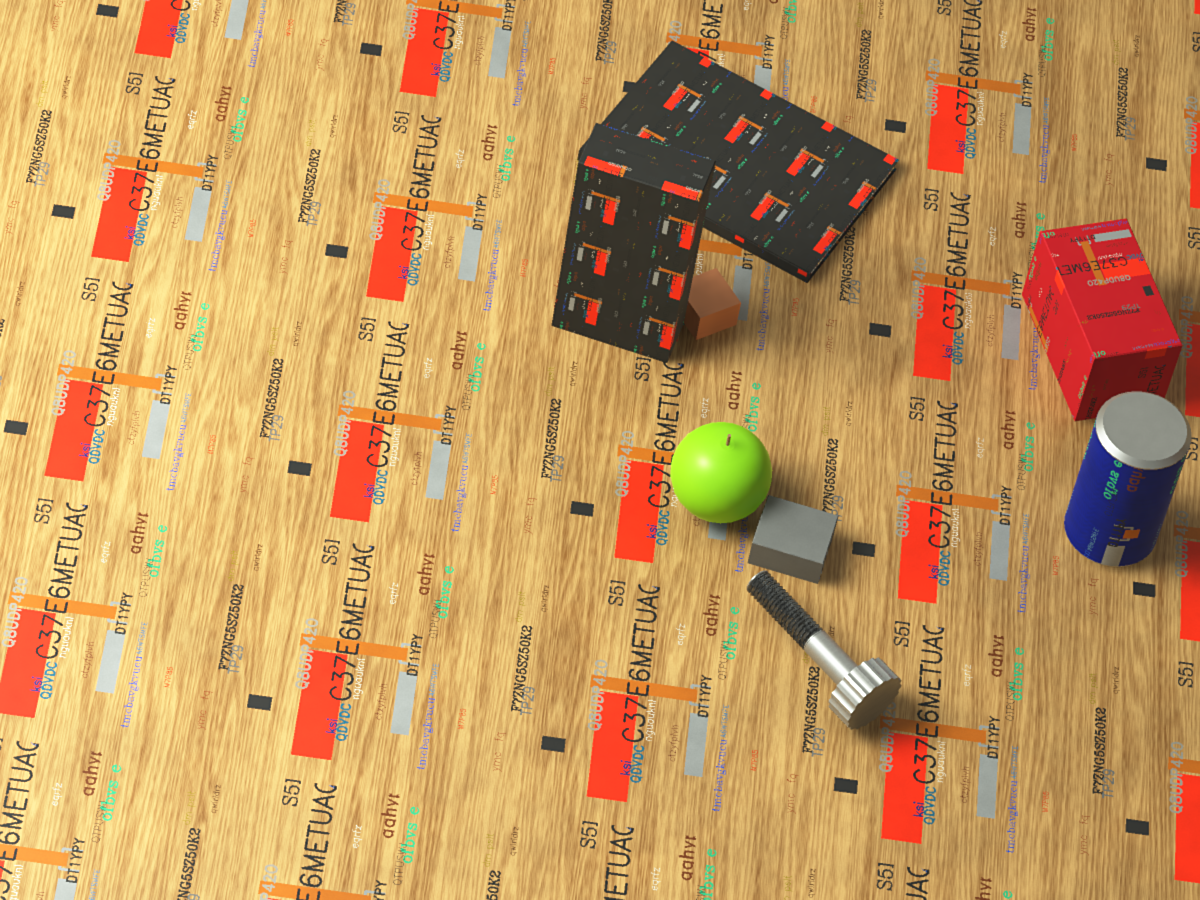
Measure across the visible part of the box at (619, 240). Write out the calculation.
Real size ≈ 9.2 cm
Edge pixels: (567, 230), (696, 255)
Apparent size = √((696 - 567)² + (255 - 230)²) = 131 px
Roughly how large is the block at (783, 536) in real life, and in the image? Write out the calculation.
Real size ≈ 5.1 cm
Edge pixels: (757, 528), (828, 550)
Apparent size = √((828 - 757)² + (550 - 528)²) = 74 px
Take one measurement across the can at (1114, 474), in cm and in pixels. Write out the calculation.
Real size ≈ 6.4 cm
Edge pixels: (1081, 464), (1172, 494)
Apparent size = √((1172 - 1081)² + (494 - 464)²) = 96 px
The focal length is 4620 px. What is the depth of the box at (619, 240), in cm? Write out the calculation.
Distance = focal length × real size / apparent size = 4620 × 9.2 / 131 = 324.5 cm
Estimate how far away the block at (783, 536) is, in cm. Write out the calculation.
Distance = focal length × real size / apparent size = 4620 × 5.1 / 74 = 318.4 cm
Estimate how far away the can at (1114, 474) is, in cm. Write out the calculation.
Distance = focal length × real size / apparent size = 4620 × 6.4 / 96 = 308.0 cm
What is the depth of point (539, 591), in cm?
314.3
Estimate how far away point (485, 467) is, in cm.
320.2
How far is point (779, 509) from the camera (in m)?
3.18
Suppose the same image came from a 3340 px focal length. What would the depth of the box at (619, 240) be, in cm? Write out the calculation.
Distance = focal length × real size / apparent size = 3340 × 9.2 / 131 = 234.6 cm
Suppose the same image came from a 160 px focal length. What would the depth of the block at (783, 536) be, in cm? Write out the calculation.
Distance = focal length × real size / apparent size = 160 × 5.1 / 74 = 11.0 cm
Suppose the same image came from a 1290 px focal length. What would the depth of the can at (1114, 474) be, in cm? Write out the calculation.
Distance = focal length × real size / apparent size = 1290 × 6.4 / 96 = 86.0 cm
